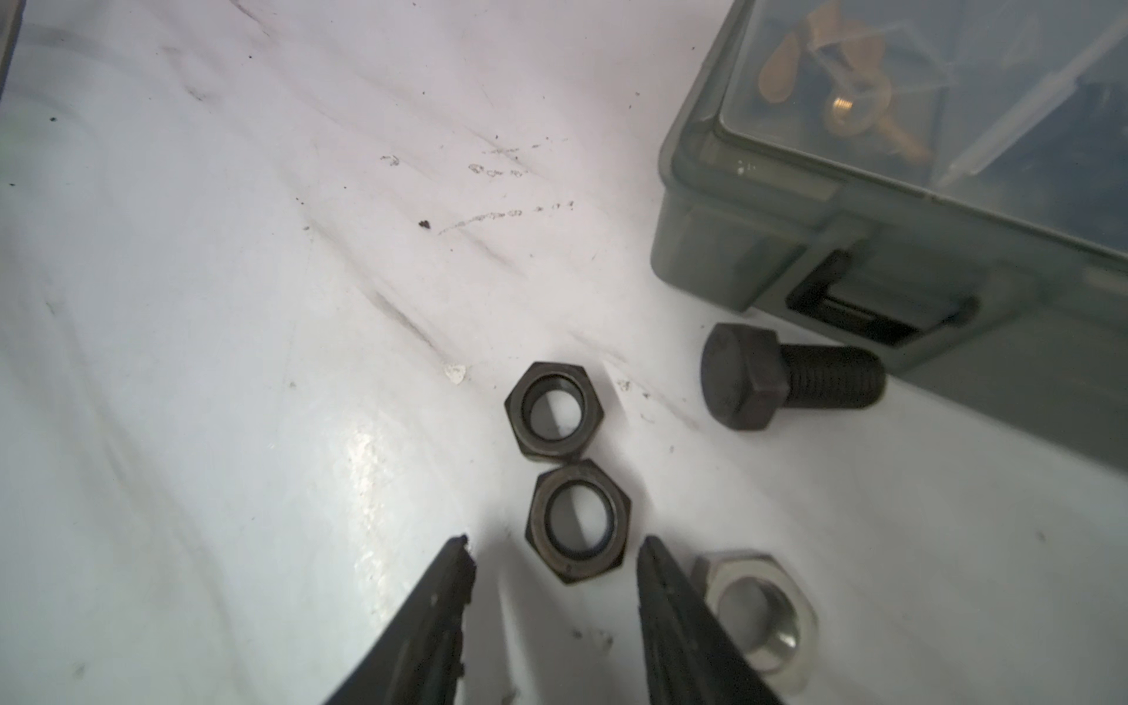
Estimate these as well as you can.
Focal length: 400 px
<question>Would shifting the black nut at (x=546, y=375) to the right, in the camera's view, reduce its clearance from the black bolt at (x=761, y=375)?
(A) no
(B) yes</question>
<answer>(B)</answer>
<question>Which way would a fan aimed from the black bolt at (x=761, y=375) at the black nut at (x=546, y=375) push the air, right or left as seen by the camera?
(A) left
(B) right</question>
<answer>(A)</answer>
